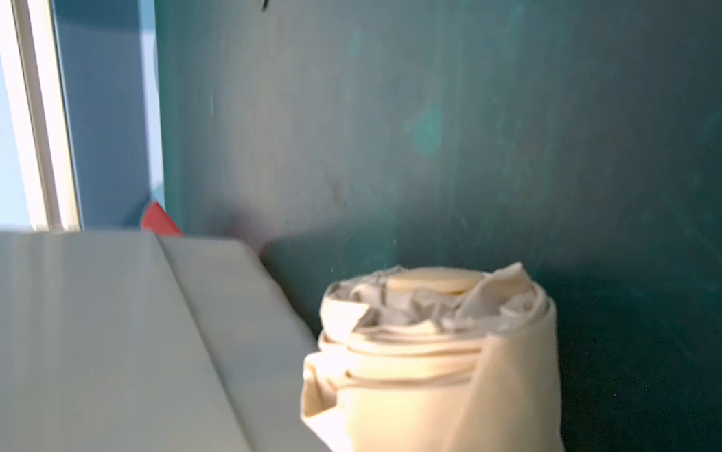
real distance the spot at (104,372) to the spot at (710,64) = 6 in
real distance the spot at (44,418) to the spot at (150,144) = 15 in
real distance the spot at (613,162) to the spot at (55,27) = 17 in
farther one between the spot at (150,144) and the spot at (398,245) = The spot at (150,144)
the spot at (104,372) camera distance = 6 in
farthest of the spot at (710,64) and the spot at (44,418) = The spot at (44,418)
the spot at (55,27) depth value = 16 in
